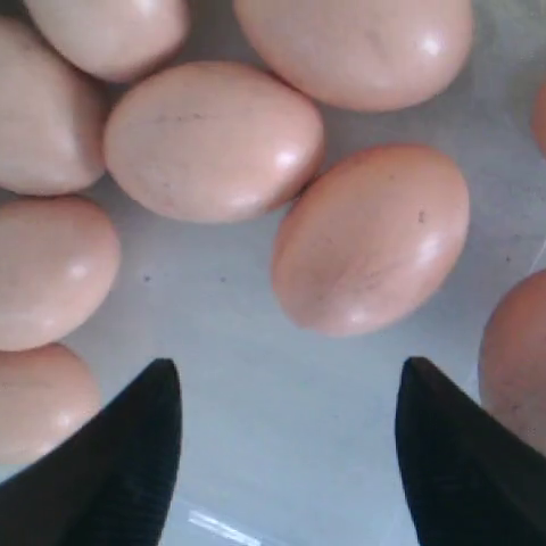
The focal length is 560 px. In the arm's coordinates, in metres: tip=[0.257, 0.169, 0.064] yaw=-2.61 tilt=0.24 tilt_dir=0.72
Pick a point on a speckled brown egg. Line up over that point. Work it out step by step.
Speckled brown egg: pixel (1, 408)
Going straight down, the gripper lands at: (309, 336)
Error right in the picture ~ -0.093 m
Error up in the picture ~ -0.037 m
Picture right, in the arm's axes = (cos(yaw), sin(yaw)) = (cos(-2.61), sin(-2.61)) = (-0.862, -0.507)
Picture up, in the arm's axes = (-sin(yaw), cos(yaw)) = (0.507, -0.862)
Move = error right * picture right + error up * picture up = -0.093 * (-0.862, -0.507) + (-0.037) * (0.507, -0.862) = (0.061, 0.079) m
Target = tip + move = (0.257, 0.169) + (0.061, 0.079) = (0.318, 0.248) m
Distance to move = sqrt(0.061**2 + 0.079**2) = 0.100 m
Already lined up (within 0.02 m)? 0.100 >= 0.02, so no
